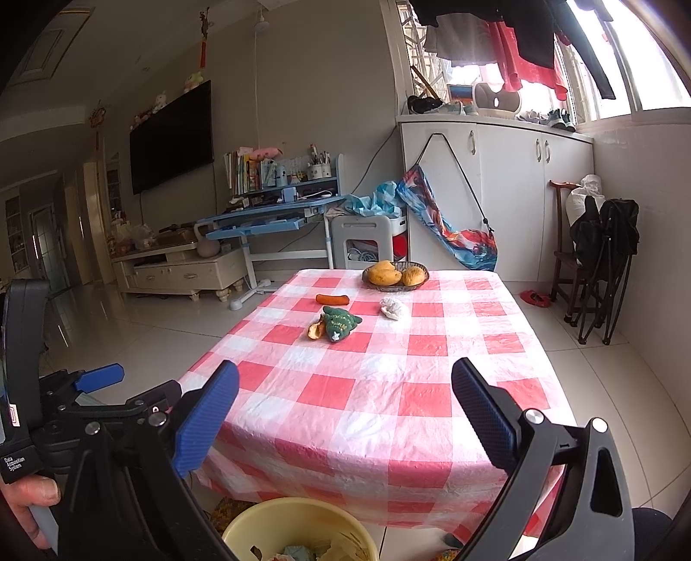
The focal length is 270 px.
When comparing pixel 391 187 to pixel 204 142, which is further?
pixel 204 142

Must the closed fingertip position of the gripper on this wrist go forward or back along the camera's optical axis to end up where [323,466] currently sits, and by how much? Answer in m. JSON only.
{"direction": "forward", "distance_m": 0.090}

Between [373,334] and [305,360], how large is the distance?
112 mm

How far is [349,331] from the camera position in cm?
39.7

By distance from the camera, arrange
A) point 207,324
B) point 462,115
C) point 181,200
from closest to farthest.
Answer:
point 462,115
point 207,324
point 181,200

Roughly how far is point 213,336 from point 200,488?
2.947ft

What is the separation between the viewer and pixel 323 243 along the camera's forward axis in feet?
5.545

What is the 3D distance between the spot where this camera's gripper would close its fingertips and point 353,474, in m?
0.166

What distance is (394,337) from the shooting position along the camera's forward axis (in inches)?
15.27

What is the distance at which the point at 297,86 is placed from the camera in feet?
4.436

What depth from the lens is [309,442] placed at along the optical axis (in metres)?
0.223

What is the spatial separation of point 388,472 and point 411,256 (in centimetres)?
129.3

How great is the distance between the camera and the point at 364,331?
0.413m

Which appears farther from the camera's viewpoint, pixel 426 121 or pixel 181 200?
pixel 181 200

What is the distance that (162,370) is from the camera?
1.011 m

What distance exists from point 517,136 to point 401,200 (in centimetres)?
76.0

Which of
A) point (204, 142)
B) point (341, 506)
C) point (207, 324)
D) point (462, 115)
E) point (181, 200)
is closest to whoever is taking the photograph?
point (341, 506)

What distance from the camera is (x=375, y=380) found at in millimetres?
303

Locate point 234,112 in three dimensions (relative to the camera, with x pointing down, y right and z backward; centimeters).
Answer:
(-129.3, -80.5, -149.6)

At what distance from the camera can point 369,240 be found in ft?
4.492

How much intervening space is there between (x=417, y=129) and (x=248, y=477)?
1475mm

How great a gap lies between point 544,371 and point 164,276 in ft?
7.417

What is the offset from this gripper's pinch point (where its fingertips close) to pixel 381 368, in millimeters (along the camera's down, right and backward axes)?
(63, 44, -195)

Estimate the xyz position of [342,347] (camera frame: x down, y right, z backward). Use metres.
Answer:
(0.082, -0.004, -0.377)

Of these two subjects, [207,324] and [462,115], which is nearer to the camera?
[462,115]

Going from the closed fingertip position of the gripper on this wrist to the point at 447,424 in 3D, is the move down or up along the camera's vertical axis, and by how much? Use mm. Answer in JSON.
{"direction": "down", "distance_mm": 95}

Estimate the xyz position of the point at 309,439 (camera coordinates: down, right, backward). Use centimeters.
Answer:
(14.4, -3.5, -22.5)
